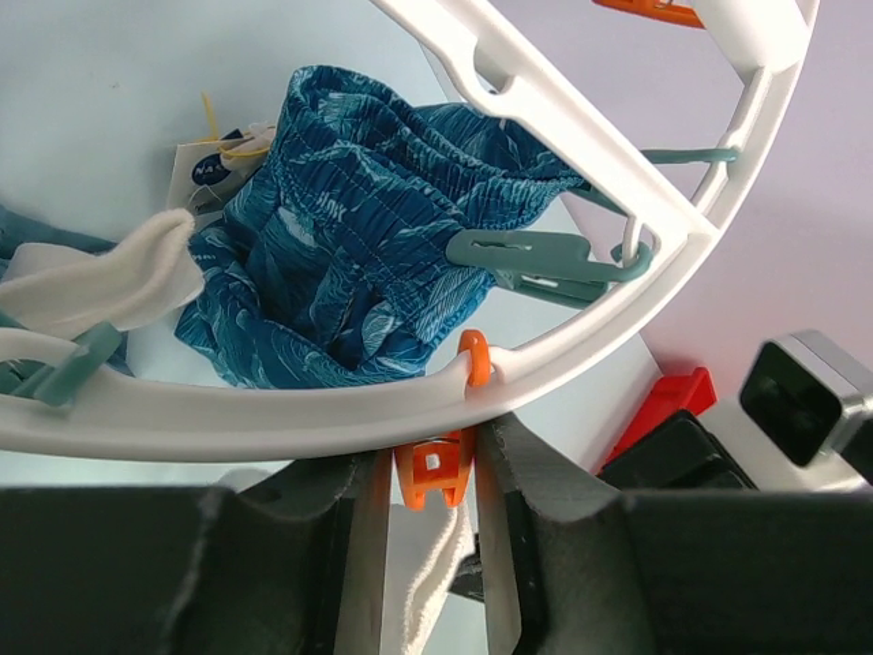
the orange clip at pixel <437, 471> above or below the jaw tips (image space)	Below.
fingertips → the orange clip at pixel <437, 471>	3.2 cm.
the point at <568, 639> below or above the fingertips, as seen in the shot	Below.
